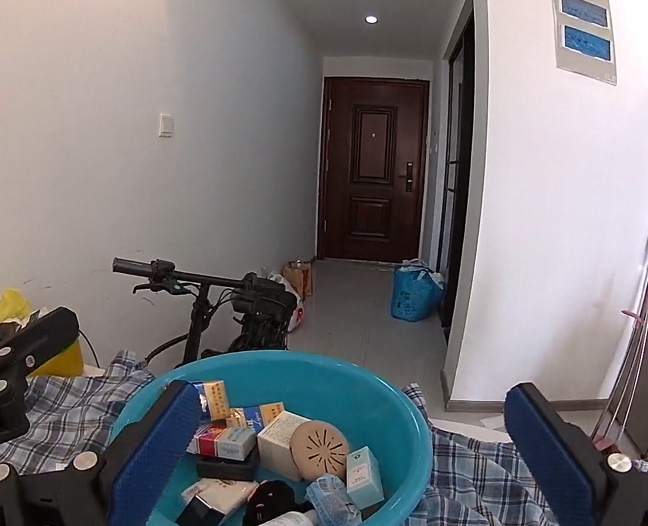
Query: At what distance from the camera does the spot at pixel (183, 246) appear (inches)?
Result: around 61.6 in
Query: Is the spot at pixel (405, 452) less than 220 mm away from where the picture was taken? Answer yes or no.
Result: no
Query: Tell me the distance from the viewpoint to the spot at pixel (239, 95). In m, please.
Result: around 1.908 m
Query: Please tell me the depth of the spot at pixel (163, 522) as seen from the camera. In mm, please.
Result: around 213 mm
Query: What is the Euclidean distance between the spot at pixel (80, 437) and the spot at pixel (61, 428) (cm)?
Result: around 5.4 cm
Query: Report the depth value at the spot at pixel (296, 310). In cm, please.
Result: around 248.7 cm
